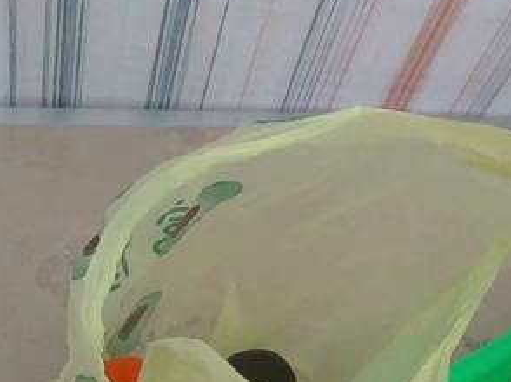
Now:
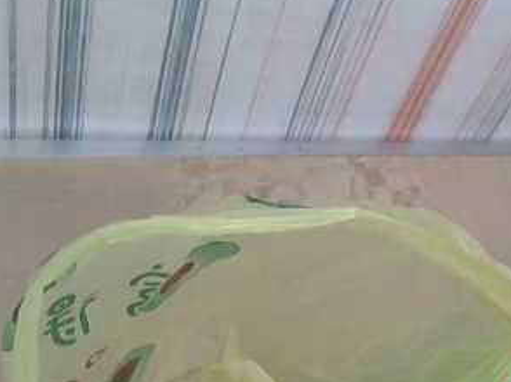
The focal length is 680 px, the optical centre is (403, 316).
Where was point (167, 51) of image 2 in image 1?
[165, 21]
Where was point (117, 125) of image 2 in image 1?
[115, 94]
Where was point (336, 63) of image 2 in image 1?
[331, 36]
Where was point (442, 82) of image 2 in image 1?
[437, 56]
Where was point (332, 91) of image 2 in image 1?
[328, 63]
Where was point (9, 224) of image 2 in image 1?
[10, 191]
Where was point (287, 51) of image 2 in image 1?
[283, 23]
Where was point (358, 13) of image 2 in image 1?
out of view
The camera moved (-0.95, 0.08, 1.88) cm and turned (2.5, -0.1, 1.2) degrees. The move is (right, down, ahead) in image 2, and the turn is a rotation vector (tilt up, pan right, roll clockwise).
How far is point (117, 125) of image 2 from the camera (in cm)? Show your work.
Match in image 1: (115, 94)
Lens distortion: small
With the camera's turn undone = (115, 94) rotated by (-2.5, 0.1, -1.2) degrees = (116, 132)
Parallax in y = 132 − 125 = 7 px, too small to triangulate
Estimated depth ≈ 58.9 cm
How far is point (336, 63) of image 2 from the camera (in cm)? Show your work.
Match in image 1: (331, 36)
Lens distortion: small
With the camera's turn undone = (331, 36) rotated by (-2.5, 0.1, -1.2) degrees = (328, 72)
Parallax in y = 72 − 63 = 9 px, too small to triangulate
Estimated depth ≈ 64.3 cm
